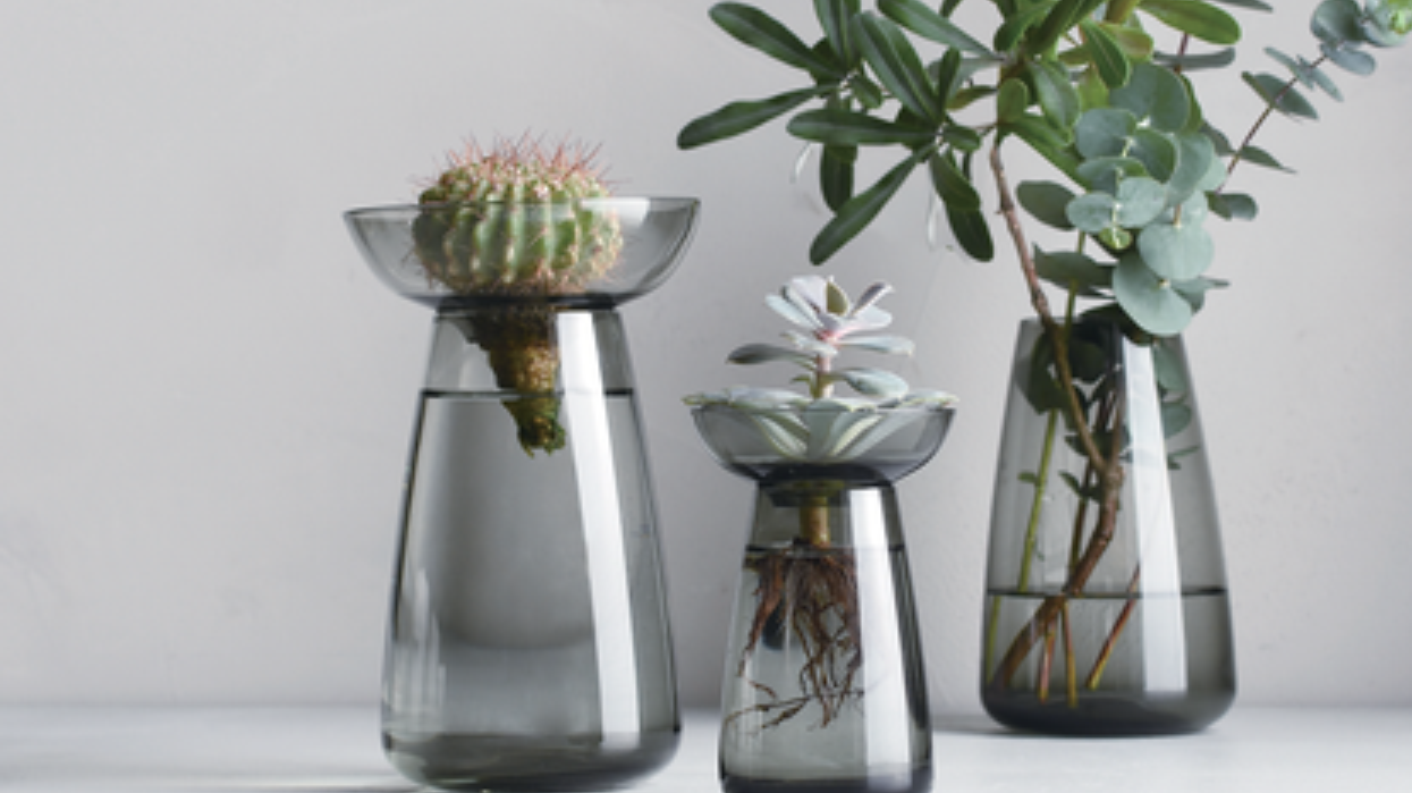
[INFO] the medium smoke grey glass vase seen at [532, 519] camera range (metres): 0.828
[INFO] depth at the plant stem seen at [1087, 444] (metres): 0.946
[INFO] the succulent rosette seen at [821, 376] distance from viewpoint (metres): 0.810
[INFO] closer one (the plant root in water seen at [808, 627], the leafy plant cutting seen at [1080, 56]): plant root in water
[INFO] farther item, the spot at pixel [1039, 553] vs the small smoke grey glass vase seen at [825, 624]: spot at pixel [1039, 553]
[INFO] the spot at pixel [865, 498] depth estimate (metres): 0.772
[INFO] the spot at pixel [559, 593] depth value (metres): 0.823
